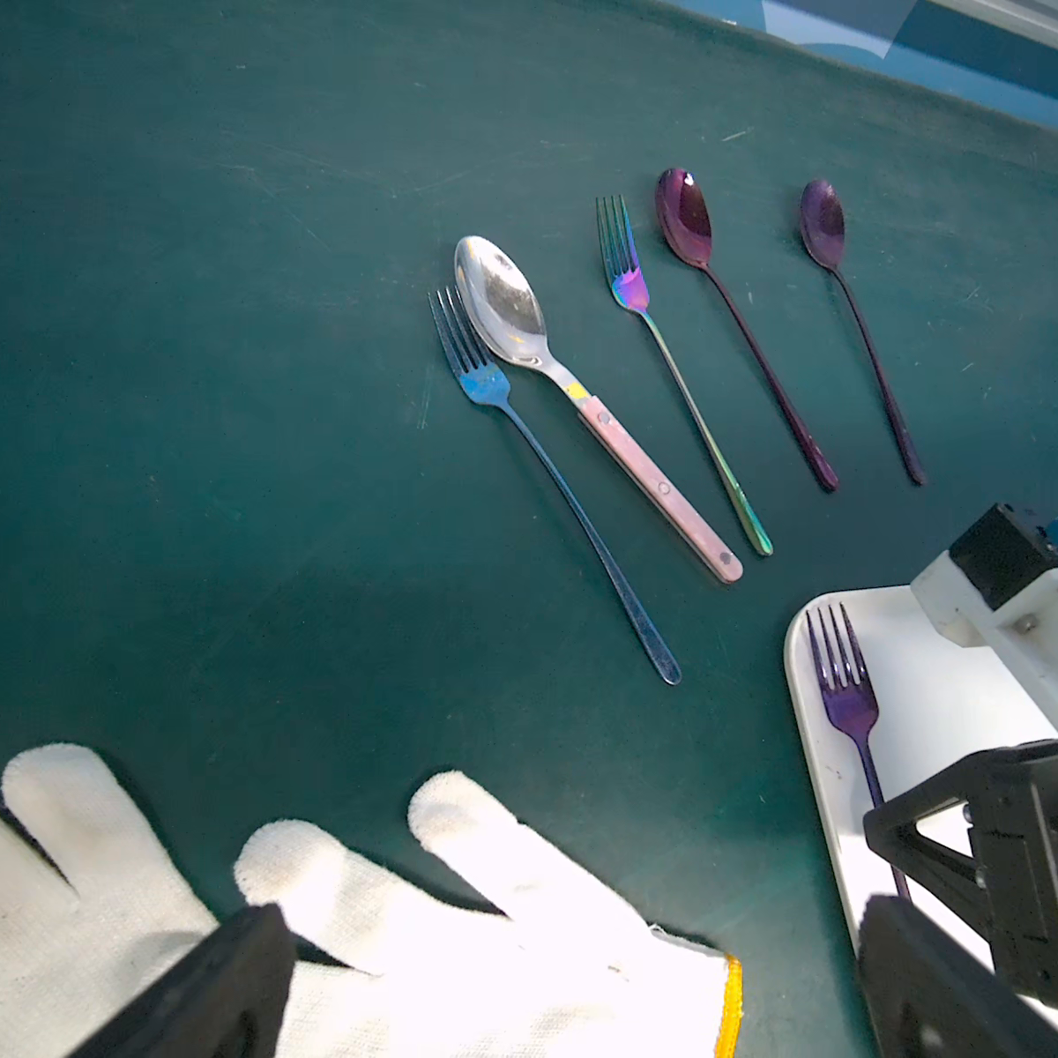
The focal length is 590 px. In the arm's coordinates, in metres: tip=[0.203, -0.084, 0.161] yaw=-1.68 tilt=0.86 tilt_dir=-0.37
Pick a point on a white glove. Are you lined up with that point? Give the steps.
White glove: pixel (565, 979)
Where the gripper would land if lowered straight down: (464, 839)
Error right in the picture ~ 0.040 m
Error up in the picture ~ -0.045 m
Picture right, in the arm's axes = (cos(yaw), sin(yaw)) = (cos(-1.68), sin(-1.68)) = (-0.109, -0.994)
Picture up, in the arm's axes = (-sin(yaw), cos(yaw)) = (0.994, -0.109)
Move = error right * picture right + error up * picture up = 0.040 * (-0.109, -0.994) + (-0.045) * (0.994, -0.109) = (-0.049, -0.035) m
Target = tip + move = (0.203, -0.084) + (-0.049, -0.035) = (0.154, -0.119) m
Distance to move = sqrt((-0.049)**2 + (-0.035)**2) = 0.060 m
Lined up (within 0.02 m)? 0.060 >= 0.02, so no
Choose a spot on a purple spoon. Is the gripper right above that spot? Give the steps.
Purple spoon: pixel (683, 214)
Where the gripper would land if lowered straight down: (464, 839)
Error right in the picture ~ 0.111 m
Error up in the picture ~ 0.324 m
Picture right, in the arm's axes = (cos(yaw), sin(yaw)) = (cos(-1.68), sin(-1.68)) = (-0.109, -0.994)
Picture up, in the arm's axes = (-sin(yaw), cos(yaw)) = (0.994, -0.109)
Move = error right * picture right + error up * picture up = 0.111 * (-0.109, -0.994) + 0.324 * (0.994, -0.109) = (0.310, -0.146) m
Target = tip + move = (0.203, -0.084) + (0.310, -0.146) = (0.513, -0.230) m
Distance to move = sqrt(0.310**2 + (-0.146)**2) = 0.343 m
Lined up (within 0.02 m)? 0.343 >= 0.02, so no
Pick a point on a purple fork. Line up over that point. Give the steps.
Purple fork: pixel (842, 674)
Where the gripper would land if lowered straight down: (464, 839)
Error right in the picture ~ 0.185 m
Error up in the picture ~ 0.069 m
Picture right, in the arm's axes = (cos(yaw), sin(yaw)) = (cos(-1.68), sin(-1.68)) = (-0.109, -0.994)
Picture up, in the arm's axes = (-sin(yaw), cos(yaw)) = (0.994, -0.109)
Move = error right * picture right + error up * picture up = 0.185 * (-0.109, -0.994) + 0.069 * (0.994, -0.109) = (0.048, -0.191) m
Target = tip + move = (0.203, -0.084) + (0.048, -0.191) = (0.251, -0.275) m
Distance to move = sqrt(0.048**2 + (-0.191)**2) = 0.197 m
Already lined up (within 0.02 m)? 0.197 >= 0.02, so no
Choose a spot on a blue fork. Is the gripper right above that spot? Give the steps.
Blue fork: pixel (477, 372)
Where the gripper would land if lowered straight down: (464, 839)
Error right in the picture ~ -0.006 m, ignoring height (the point only appears right of the landing spot because of the viewpoint)
Error up in the picture ~ 0.200 m
Picture right, in the arm's axes = (cos(yaw), sin(yaw)) = (cos(-1.68), sin(-1.68)) = (-0.109, -0.994)
Picture up, in the arm's axes = (-sin(yaw), cos(yaw)) = (0.994, -0.109)
Move = error right * picture right + error up * picture up = -0.006 * (-0.109, -0.994) + 0.200 * (0.994, -0.109) = (0.199, -0.016) m
Target = tip + move = (0.203, -0.084) + (0.199, -0.016) = (0.402, -0.100) m
Distance to move = sqrt(0.199**2 + (-0.016)**2) = 0.200 m
Lined up (within 0.02 m)? 0.200 >= 0.02, so no
